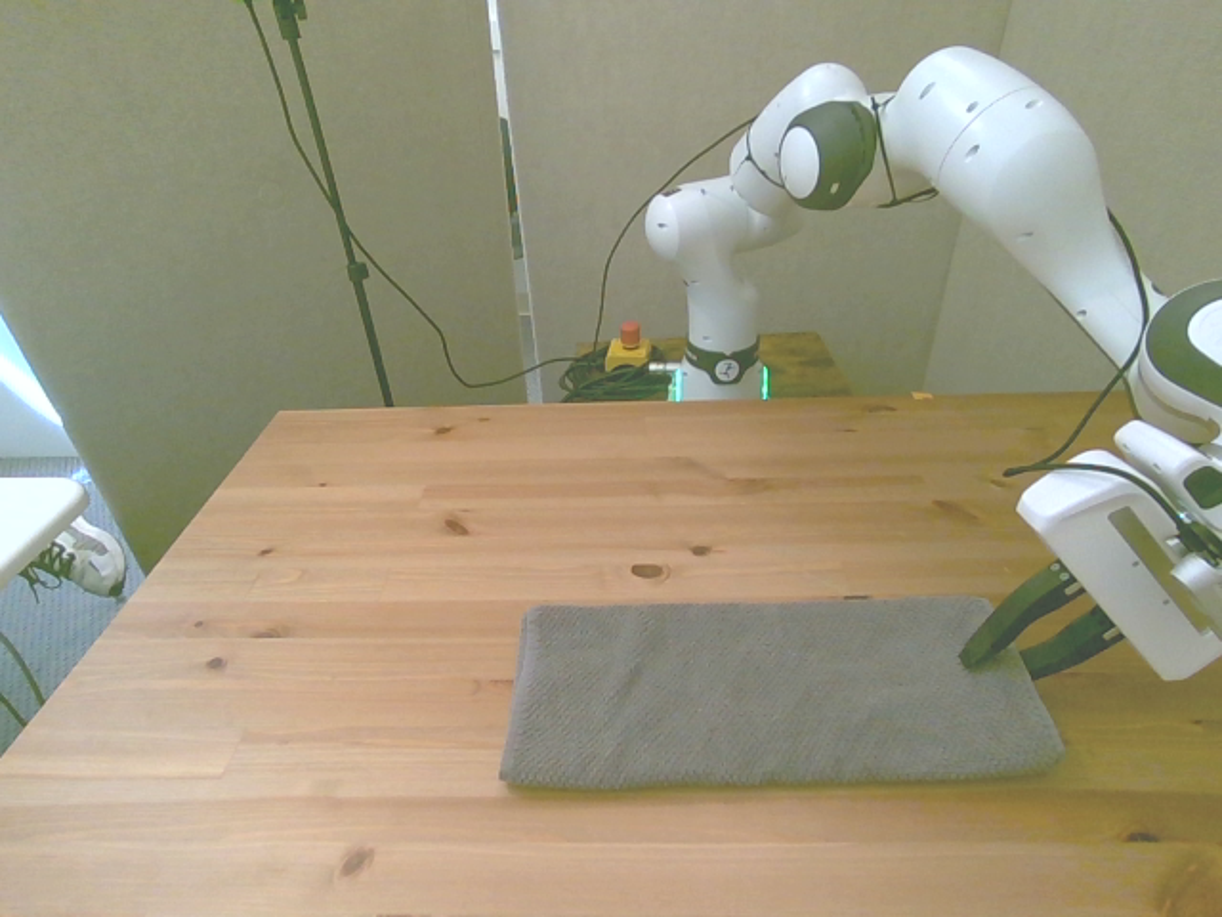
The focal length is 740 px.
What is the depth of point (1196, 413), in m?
0.522
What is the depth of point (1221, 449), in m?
0.495
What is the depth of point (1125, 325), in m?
0.637
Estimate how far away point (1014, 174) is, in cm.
61.0
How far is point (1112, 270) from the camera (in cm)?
64.6
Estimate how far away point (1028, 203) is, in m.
0.618
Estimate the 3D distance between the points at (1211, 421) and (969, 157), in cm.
28.3
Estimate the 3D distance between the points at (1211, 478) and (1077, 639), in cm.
15.1
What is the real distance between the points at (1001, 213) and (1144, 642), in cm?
35.9
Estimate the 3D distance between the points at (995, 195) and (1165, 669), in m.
0.393
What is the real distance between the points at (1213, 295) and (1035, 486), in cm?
17.4
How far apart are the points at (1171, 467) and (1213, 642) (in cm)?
16.7
